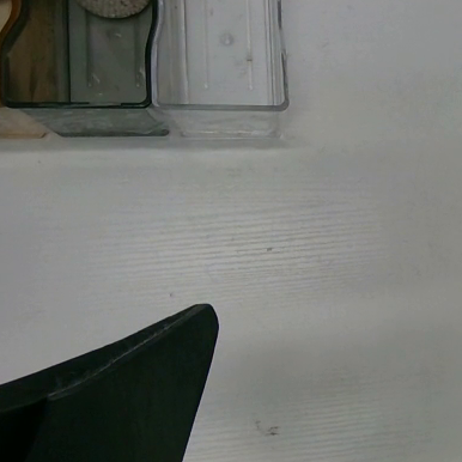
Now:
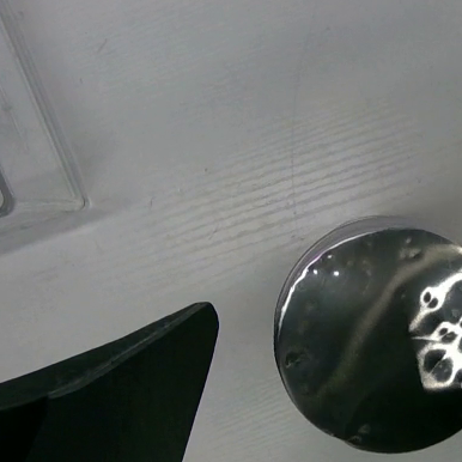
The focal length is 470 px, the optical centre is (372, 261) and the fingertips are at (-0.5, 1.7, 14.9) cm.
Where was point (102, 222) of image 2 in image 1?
[284, 150]
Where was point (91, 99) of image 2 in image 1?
[306, 73]
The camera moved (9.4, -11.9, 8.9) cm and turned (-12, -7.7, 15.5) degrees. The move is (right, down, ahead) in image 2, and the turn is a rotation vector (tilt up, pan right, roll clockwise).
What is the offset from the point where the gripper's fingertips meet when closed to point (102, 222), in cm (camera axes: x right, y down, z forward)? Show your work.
In image 1: (284, 150)
Lens distortion: small
With the camera's turn undone = (284, 150) rotated by (12, 7.7, -15.5) degrees = (303, 65)
Disparity in x = 303 - 102 = 201 px
Pixels from centre = 303 - 372 = -69 px
Depth = (focal length * move right - pixels from centre * move ahead) / disparity = (470 * 9.4 - (-69) * 8.9) / 201 = (4418 - (-614.1)) / 201 = 5032.1 / 201 = 25.0 cm
Right of the camera = (x - centre x) * depth / focal length = (102 - 372) * 25.0 / 470 = -14.4 cm
Down from the camera = (y - centre y) * depth / focal length = (222 - 261) * 25.0 / 470 = -2.1 cm
From the fingertips = (right, down, depth) - fingertips = (-14.4, -2.1, 25.0) - (-0.5, 1.7, 14.9) = (-13.9, -3.8, 10.1) cm
Would closing now pinch that exact spot? no
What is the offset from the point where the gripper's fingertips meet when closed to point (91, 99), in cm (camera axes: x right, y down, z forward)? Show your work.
In image 1: (306, 73)
Lens distortion: small
With the camera's turn undone = (306, 73) rotated by (12, 7.7, -15.5) degrees = (299, -28)
Disparity in x = 299 - 91 = 208 px
Pixels from centre = 299 - 372 = -73 px
Depth = (focal length * move right - pixels from centre * move ahead) / disparity = (470 * 9.4 - (-73) * 8.9) / 208 = (4418 - (-649.7)) / 208 = 5067.7 / 208 = 24.4 cm
Right of the camera: about -14.8 cm
Down from the camera: about -8.5 cm
From the fingertips = (right, down, depth) - fingertips = (-14.8, -8.5, 24.4) - (-0.5, 1.7, 14.9) = (-14.3, -10.2, 9.5) cm
Would closing now pinch that exact spot? no
